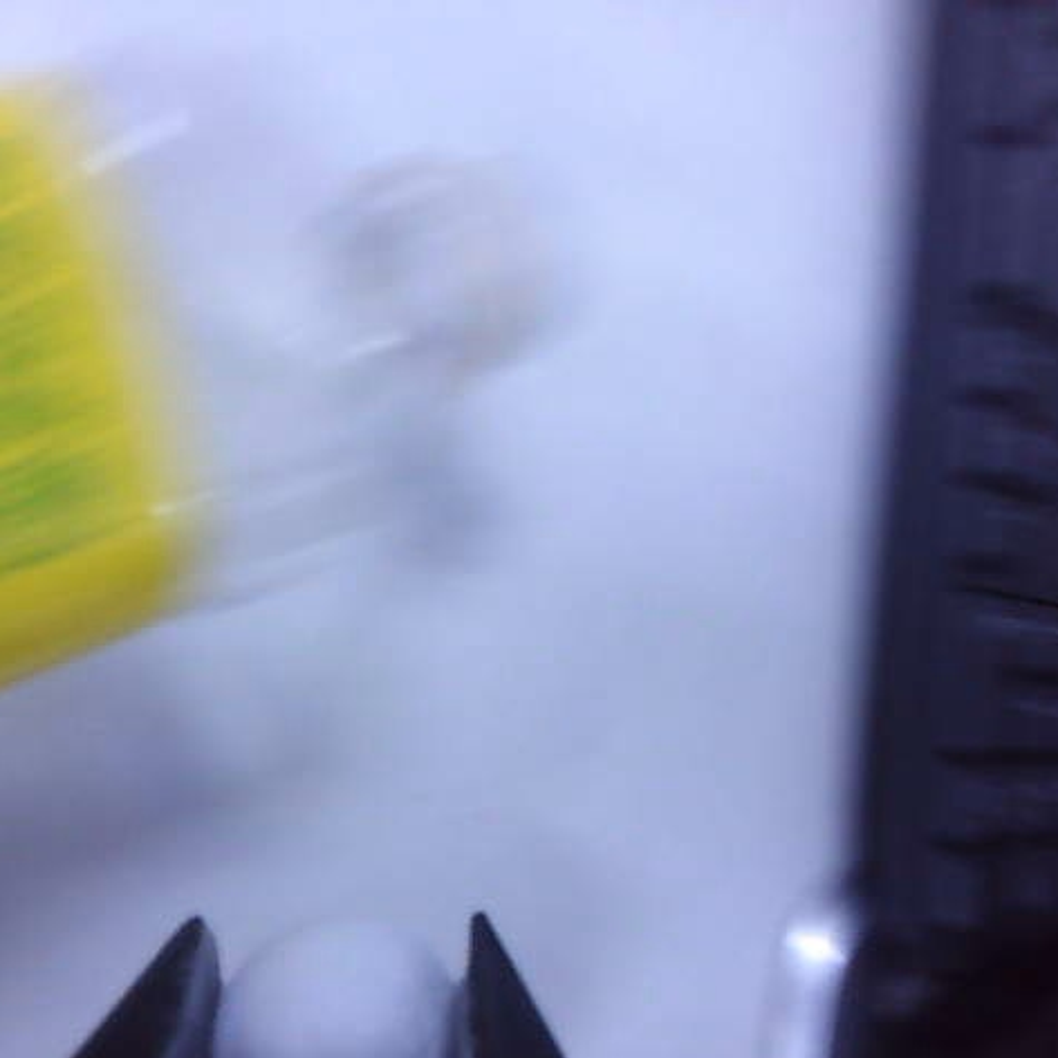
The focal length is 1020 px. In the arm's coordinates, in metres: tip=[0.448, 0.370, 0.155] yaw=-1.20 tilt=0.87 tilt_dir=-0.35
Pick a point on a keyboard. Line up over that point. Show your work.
Keyboard: at (1023, 563)
Spot straight below the gripper: (102, 807)
Error right in the picture ~ 0.200 m
Error up in the picture ~ 0.041 m
Picture right, in the arm's axes = (cos(yaw), sin(yaw)) = (cos(-1.20), sin(-1.20)) = (0.362, -0.932)
Picture up, in the arm's axes = (-sin(yaw), cos(yaw)) = (0.932, 0.362)
Move = error right * picture right + error up * picture up = 0.200 * (0.362, -0.932) + 0.041 * (0.932, 0.362) = (0.111, -0.172) m
New position = tip + move = (0.448, 0.370) + (0.111, -0.172) = (0.559, 0.198) m
Distance to move = sqrt(0.111**2 + (-0.172)**2) = 0.205 m
Lined up before the move (within 0.02 m)? 0.205 >= 0.02, so no
